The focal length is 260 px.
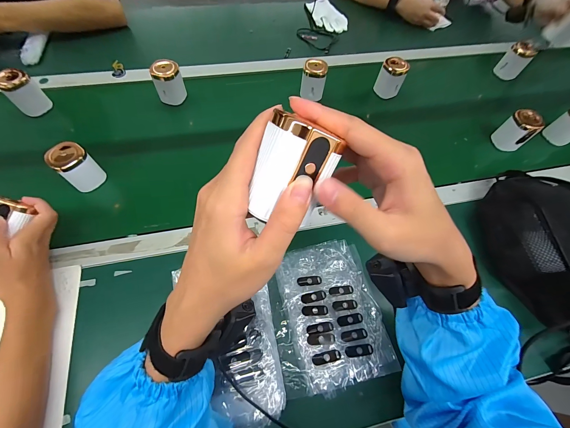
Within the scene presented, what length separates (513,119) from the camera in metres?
0.57

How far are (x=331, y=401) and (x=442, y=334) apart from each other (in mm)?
196

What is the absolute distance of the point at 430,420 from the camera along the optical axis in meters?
0.29

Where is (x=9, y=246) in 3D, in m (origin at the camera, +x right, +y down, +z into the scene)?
(-0.362, 0.042, 0.345)

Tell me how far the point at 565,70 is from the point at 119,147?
1.43 meters

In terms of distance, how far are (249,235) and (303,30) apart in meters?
0.81

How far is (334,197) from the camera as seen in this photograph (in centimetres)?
17.7

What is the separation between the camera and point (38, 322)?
1.165 ft

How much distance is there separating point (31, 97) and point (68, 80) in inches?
3.80

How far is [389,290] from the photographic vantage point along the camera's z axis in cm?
27.6

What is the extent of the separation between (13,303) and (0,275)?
41 millimetres

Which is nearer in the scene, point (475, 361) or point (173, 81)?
point (475, 361)

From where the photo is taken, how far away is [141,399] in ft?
0.69

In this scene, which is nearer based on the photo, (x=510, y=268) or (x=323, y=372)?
(x=323, y=372)

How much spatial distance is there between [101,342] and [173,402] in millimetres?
242

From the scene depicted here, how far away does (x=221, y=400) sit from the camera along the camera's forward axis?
32.5cm

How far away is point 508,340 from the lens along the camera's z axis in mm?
248

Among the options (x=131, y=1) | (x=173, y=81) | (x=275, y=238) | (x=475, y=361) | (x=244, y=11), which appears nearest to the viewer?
(x=275, y=238)

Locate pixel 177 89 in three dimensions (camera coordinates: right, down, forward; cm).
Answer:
(-24.1, -28.0, 58.9)

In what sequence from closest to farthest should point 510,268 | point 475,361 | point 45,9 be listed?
point 475,361 → point 510,268 → point 45,9

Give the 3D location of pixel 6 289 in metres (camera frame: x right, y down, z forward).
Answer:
(-0.361, 0.097, 0.340)

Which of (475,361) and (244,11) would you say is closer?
(475,361)

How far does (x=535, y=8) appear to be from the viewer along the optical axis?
733 mm
